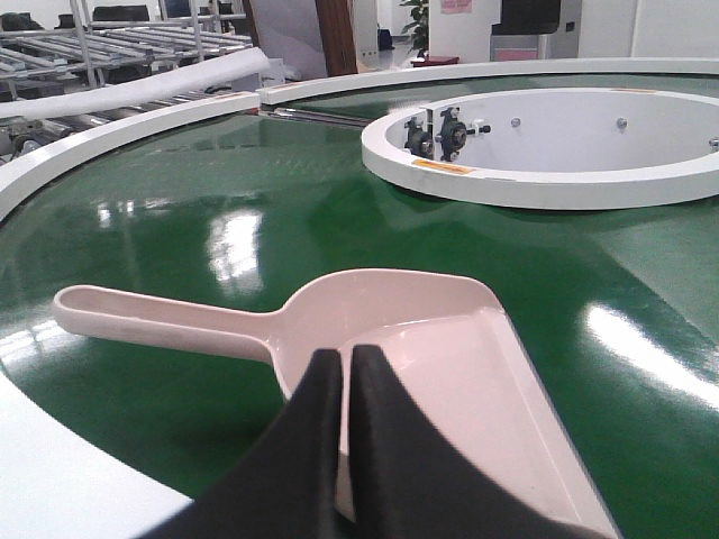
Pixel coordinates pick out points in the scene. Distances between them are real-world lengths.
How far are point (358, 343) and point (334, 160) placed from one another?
0.543 metres

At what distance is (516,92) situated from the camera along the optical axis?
3.801 feet

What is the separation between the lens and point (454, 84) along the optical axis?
5.232 ft

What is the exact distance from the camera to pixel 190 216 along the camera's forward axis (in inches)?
28.01

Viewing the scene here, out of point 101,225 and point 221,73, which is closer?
point 101,225

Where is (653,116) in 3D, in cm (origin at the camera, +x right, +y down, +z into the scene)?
(57.3, -24.1, 103.1)

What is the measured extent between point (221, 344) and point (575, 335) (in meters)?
0.258

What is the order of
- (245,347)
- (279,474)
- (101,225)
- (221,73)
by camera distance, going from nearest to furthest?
(279,474), (245,347), (101,225), (221,73)

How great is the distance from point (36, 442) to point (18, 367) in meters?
0.155

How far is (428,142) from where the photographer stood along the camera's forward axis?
1.022m

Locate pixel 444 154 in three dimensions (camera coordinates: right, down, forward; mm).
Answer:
(206, -186, 1121)

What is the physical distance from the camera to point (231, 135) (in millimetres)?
1154

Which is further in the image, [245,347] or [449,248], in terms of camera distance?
[449,248]

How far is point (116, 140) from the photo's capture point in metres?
1.067

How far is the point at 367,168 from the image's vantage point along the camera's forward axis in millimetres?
846

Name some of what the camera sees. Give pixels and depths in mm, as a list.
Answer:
- dustpan (449, 349): 401 mm

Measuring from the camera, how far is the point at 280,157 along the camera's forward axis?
95.5 centimetres

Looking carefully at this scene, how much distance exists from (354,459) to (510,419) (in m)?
0.254
